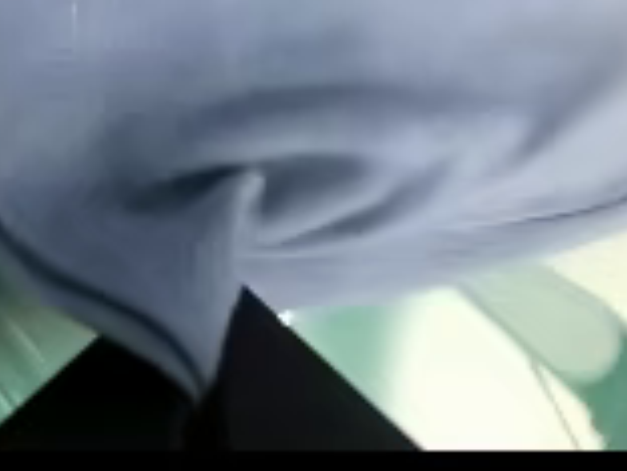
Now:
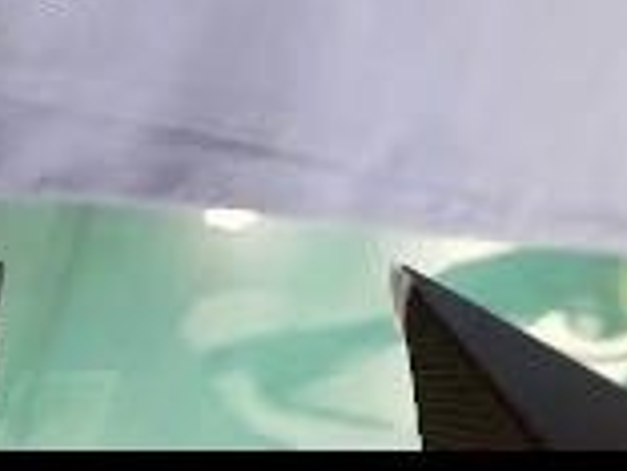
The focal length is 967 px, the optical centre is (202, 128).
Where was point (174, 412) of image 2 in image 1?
out of view
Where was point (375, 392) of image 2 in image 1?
out of view
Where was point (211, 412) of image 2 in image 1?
out of view
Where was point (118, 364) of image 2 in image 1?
out of view
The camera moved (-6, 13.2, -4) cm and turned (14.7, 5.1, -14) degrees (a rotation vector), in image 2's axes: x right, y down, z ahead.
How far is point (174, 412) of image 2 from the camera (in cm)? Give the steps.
Same point in image 1: out of view, so can't triangulate
Depth by eye ≈ 24.8 cm
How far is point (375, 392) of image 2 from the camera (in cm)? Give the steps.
Same point in image 1: out of view, so can't triangulate
Depth by eye ≈ 29.6 cm
